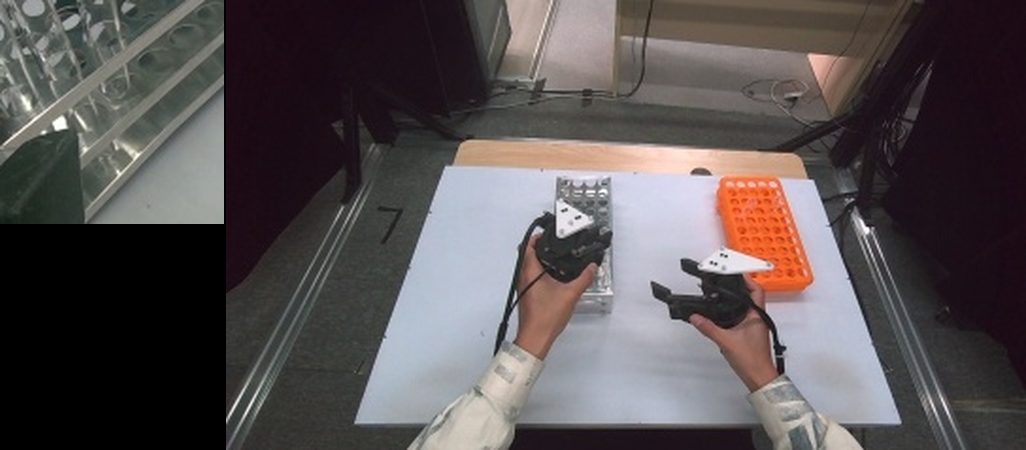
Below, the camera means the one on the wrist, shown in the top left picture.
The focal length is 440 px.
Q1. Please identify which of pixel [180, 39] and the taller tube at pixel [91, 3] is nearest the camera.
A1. The taller tube at pixel [91, 3].

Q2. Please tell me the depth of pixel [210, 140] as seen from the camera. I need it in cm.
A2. About 23.0 cm.

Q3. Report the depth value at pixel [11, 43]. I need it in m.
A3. About 0.164 m.

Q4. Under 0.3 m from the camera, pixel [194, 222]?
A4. Yes.

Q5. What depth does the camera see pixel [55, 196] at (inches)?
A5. About 3.4 in.

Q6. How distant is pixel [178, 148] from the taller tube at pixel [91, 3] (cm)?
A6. About 9.1 cm.

